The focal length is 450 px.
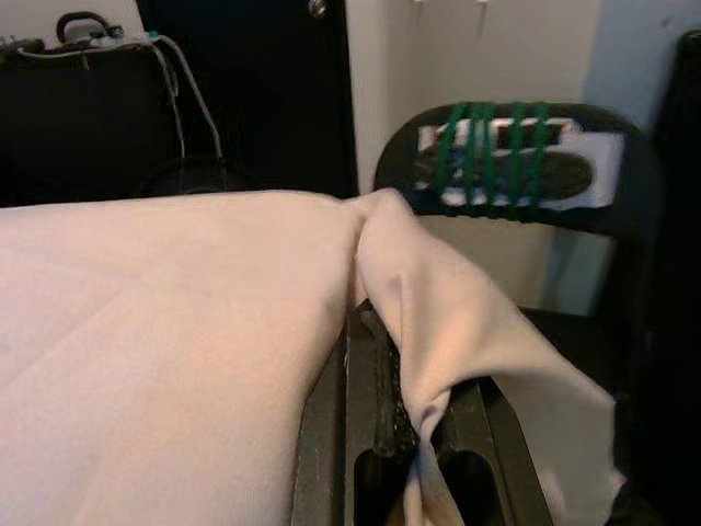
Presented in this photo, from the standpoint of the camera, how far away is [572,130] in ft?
1.931

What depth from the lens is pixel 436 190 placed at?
662mm

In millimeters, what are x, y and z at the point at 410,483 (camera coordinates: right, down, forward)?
(9, 34, 67)

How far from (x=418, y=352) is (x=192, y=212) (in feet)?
0.292

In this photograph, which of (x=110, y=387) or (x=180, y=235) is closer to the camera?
(x=110, y=387)

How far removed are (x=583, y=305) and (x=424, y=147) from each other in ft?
1.510

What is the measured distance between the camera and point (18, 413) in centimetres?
7.8

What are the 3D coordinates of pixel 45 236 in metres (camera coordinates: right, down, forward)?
(-0.087, -0.007, 0.124)

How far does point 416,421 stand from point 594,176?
61.0 centimetres

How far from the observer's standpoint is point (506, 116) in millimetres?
627

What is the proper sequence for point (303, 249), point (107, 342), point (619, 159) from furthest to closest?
point (619, 159) > point (303, 249) > point (107, 342)

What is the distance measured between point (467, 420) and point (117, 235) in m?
0.107

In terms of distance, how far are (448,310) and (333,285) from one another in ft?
0.088

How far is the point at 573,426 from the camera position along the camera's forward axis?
0.299 ft

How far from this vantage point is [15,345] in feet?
0.303

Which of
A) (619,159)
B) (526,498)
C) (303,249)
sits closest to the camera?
(526,498)

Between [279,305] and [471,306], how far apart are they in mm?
39

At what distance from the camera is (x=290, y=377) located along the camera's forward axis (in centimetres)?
7.5

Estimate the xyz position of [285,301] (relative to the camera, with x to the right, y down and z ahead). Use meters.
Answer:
(-0.014, 0.009, 0.092)

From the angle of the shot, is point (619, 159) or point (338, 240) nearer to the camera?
point (338, 240)

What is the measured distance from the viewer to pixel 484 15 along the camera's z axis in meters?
0.875

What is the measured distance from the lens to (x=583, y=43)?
644 millimetres
